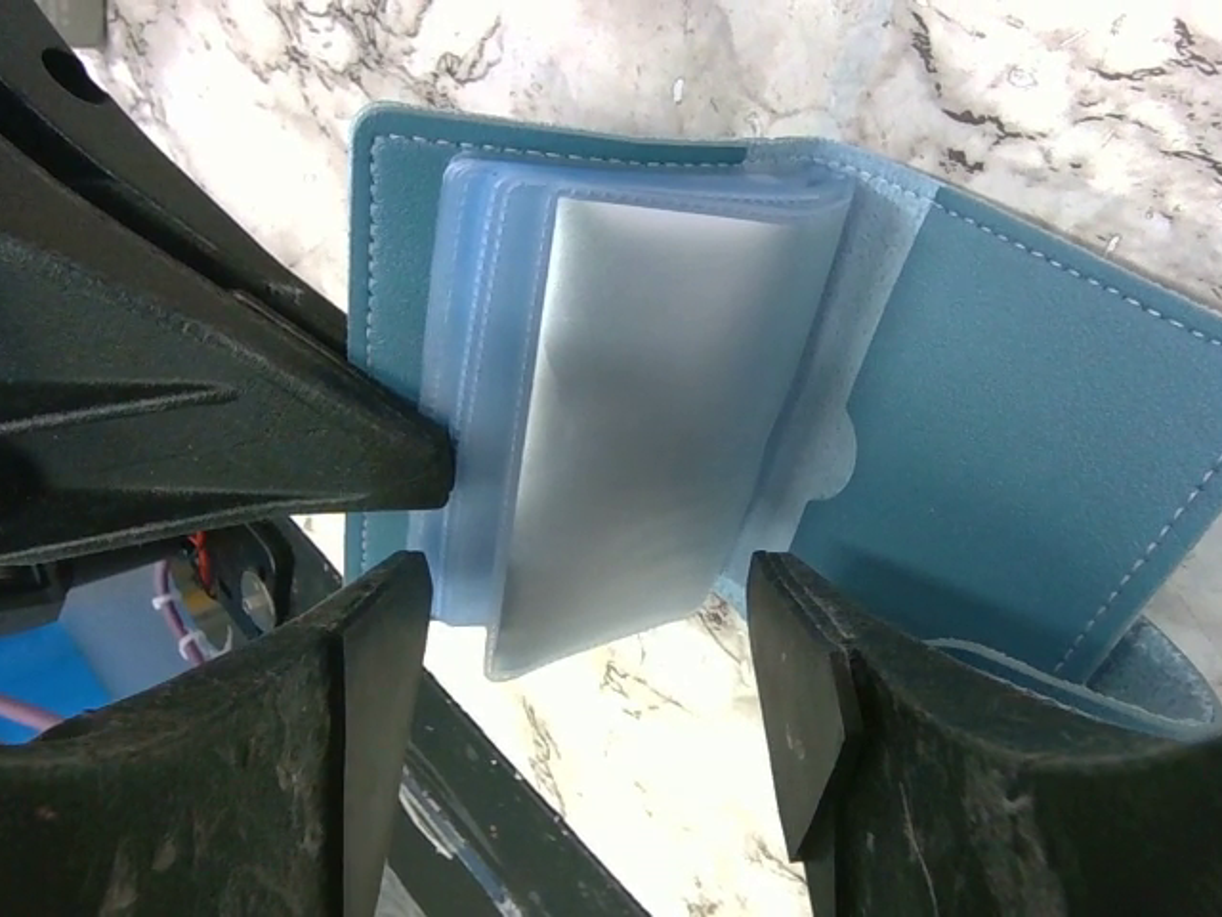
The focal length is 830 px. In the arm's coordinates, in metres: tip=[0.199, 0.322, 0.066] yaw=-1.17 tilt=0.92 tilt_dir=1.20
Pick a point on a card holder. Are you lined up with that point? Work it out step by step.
Card holder: pixel (1030, 415)
Spot straight below the gripper: (635, 547)
Error right in the image: about 0.059 m
Error up in the image: about 0.030 m
Image right, in the arm's axes = (cos(yaw), sin(yaw)) = (cos(-1.17), sin(-1.17)) = (0.390, -0.921)
Image up, in the arm's axes = (-sin(yaw), cos(yaw)) = (0.921, 0.390)
Move = error right * image right + error up * image up = 0.059 * (0.390, -0.921) + 0.030 * (0.921, 0.390) = (0.051, -0.043) m
New position = tip + move = (0.199, 0.322) + (0.051, -0.043) = (0.250, 0.279) m
Distance to move = sqrt(0.051^2 + (-0.043)^2) = 0.067 m
Lined up (within 0.02 m)? 0.067 >= 0.02, so no
